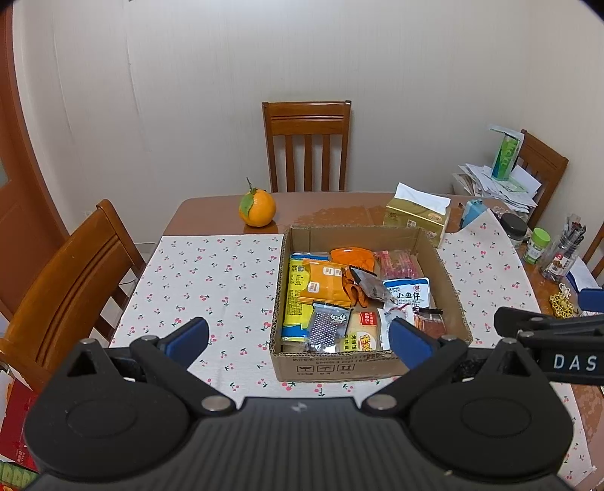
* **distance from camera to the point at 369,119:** 1175 millimeters
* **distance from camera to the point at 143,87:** 1032 millimeters
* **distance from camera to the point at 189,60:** 975 millimeters
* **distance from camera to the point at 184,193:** 1438 millimeters
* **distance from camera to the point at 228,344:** 391 millimeters
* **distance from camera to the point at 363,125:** 1199 millimeters
